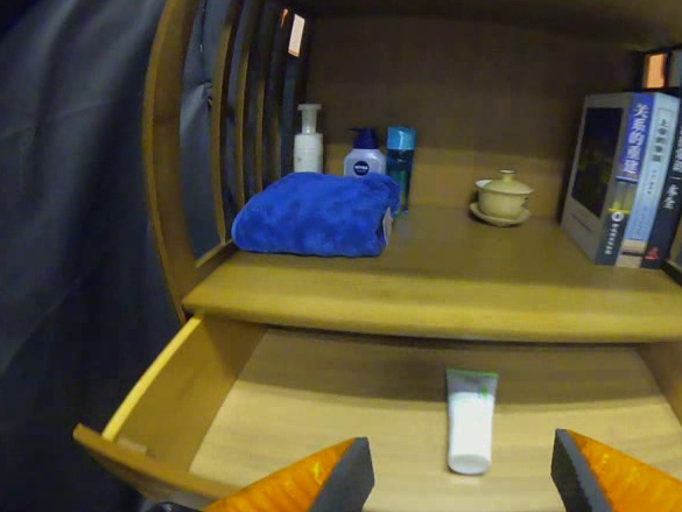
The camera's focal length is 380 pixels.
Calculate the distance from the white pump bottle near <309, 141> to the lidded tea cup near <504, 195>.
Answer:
The segment joining the white pump bottle near <309, 141> and the lidded tea cup near <504, 195> has a length of 32.2 centimeters.
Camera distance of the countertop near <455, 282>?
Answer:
The countertop near <455, 282> lies at roughly 38.2 centimeters from the camera.
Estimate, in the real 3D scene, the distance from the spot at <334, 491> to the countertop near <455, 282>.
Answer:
The segment joining the spot at <334, 491> and the countertop near <455, 282> has a length of 31.1 centimeters.
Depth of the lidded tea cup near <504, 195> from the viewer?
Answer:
The depth of the lidded tea cup near <504, 195> is 53.1 centimeters.
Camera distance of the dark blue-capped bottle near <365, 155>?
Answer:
The scene depth at the dark blue-capped bottle near <365, 155> is 58.8 centimeters.
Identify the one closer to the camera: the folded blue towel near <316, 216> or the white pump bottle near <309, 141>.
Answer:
Of the folded blue towel near <316, 216> and the white pump bottle near <309, 141>, the one in front from the camera's view is the folded blue towel.
